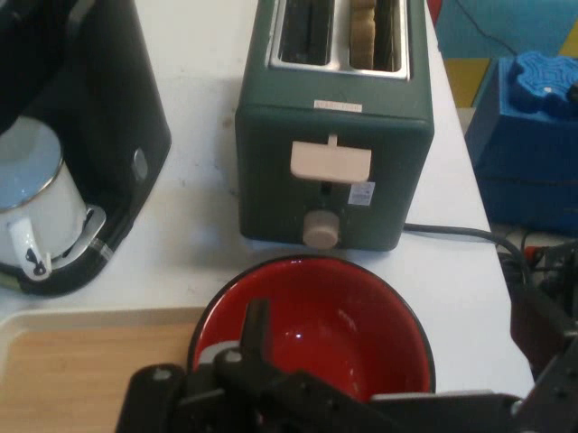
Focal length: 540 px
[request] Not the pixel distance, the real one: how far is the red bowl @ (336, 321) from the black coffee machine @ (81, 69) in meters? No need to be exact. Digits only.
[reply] 0.25
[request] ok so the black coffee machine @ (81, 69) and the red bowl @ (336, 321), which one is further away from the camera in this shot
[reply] red bowl
